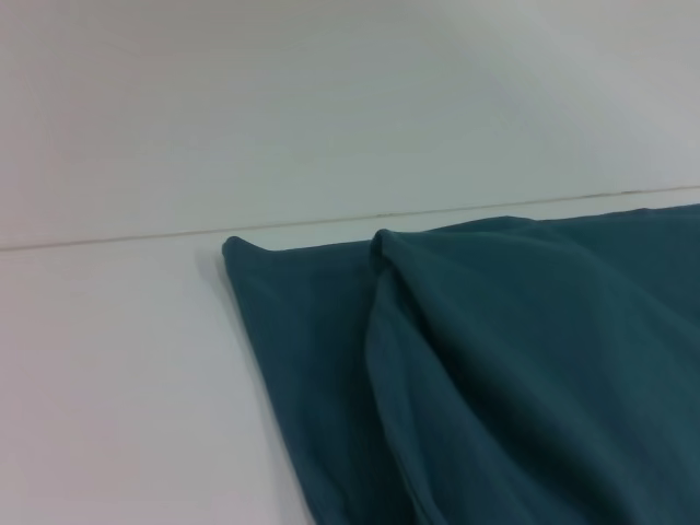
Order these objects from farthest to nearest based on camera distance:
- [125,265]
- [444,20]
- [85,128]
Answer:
[444,20] → [85,128] → [125,265]

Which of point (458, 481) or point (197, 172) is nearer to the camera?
point (458, 481)

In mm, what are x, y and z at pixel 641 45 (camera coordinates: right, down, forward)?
(302, -225, 681)

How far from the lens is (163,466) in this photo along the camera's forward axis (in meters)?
0.24

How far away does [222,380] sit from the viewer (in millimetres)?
270

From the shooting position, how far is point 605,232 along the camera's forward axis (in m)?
0.39

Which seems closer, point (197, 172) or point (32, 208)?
point (32, 208)

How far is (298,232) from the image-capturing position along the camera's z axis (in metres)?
0.35

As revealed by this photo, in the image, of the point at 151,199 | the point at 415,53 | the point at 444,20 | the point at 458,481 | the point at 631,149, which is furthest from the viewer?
the point at 444,20

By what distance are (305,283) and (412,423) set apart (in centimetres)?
9.4

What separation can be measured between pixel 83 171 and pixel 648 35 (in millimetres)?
608

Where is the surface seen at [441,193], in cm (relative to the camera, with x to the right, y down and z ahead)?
(6.0, -4.5, 40.6)

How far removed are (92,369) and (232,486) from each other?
0.251ft

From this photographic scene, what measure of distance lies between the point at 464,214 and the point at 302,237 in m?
0.10

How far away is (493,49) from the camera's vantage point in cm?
61.0

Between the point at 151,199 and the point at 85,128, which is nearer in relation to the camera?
the point at 151,199

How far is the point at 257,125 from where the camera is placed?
438 mm

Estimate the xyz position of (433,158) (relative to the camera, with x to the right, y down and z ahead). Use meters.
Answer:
(0.060, -0.072, 0.439)

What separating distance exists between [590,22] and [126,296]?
2.014 ft

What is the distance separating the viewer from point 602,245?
1.245 ft

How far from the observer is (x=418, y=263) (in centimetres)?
32.6

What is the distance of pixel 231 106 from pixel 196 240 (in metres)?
0.15

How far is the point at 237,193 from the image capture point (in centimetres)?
37.4
